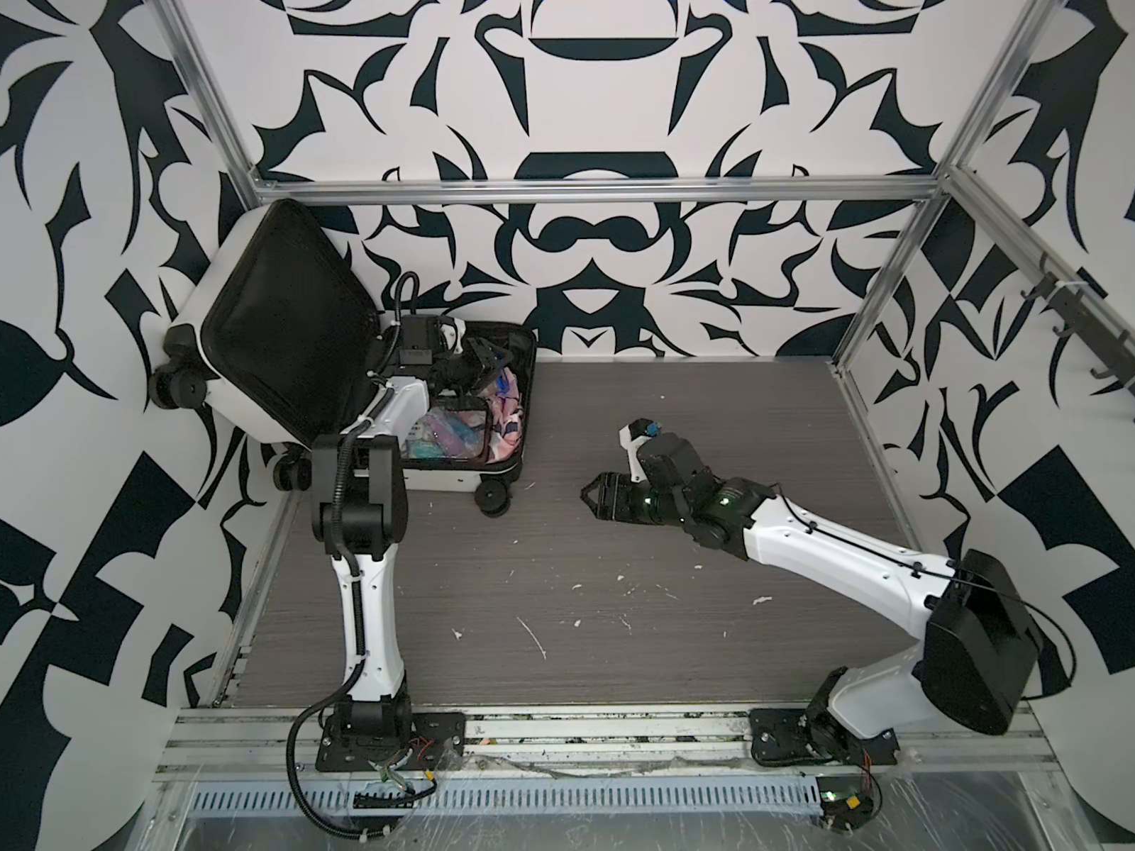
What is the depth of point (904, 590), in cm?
45.9
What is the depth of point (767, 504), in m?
0.582
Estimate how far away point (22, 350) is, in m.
0.576
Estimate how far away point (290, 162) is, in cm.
93.2
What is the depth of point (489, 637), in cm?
85.4
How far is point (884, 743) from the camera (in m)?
0.747
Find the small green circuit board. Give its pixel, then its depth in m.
(845, 802), 0.714 m
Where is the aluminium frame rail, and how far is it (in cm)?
(910, 188), 97.1 cm
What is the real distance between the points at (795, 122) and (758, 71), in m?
0.109
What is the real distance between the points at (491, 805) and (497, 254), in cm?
91.6
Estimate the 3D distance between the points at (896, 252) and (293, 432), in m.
1.160
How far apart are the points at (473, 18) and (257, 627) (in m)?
0.996
